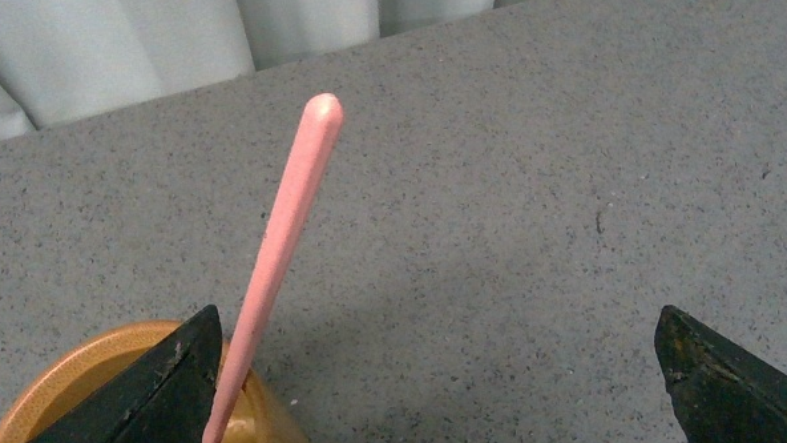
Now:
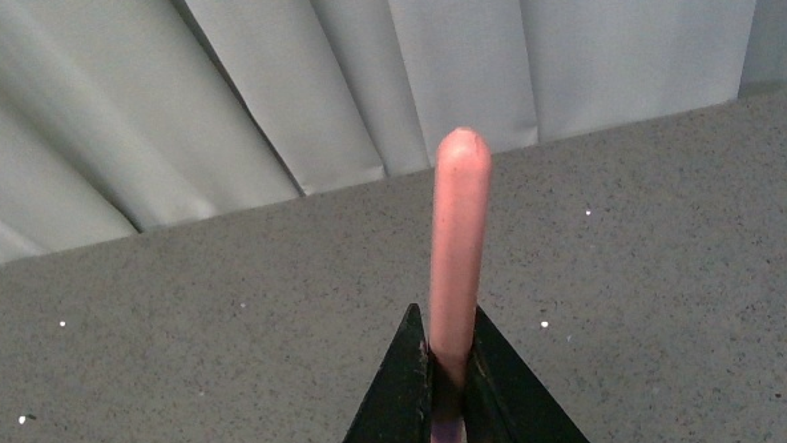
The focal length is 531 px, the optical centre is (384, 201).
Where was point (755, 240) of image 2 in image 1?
[214, 228]
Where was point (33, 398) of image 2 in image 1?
out of view
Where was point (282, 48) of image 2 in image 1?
out of view
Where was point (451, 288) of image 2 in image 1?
moved
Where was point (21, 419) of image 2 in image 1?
out of view
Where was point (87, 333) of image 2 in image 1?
out of view
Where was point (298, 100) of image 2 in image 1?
out of view
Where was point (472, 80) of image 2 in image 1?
out of view
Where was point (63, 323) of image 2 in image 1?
out of view
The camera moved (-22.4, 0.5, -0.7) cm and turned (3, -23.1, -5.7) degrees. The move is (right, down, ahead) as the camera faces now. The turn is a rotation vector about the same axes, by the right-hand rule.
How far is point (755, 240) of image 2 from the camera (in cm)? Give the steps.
Match in image 1: (214, 228)
Lens distortion: small
With the camera's turn undone = (214, 228) rotated by (-3, 23.1, 5.7) degrees = (430, 249)
Disparity in x = 430 - 755 = -325 px
Pixels from centre = 430 - 384 = 46 px
Depth = (focal length × move right - pixels from centre × move ahead) / disparity = (531 × (-22.4) - 46 × (-0.7)) / (-325) = (-11894.4 - (-32.2)) / (-325) = -11862.2 / (-325) = 36.5 cm
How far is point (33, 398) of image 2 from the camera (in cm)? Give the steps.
Match in image 1: out of view, so can't triangulate
Estimated depth ≈ 44.4 cm
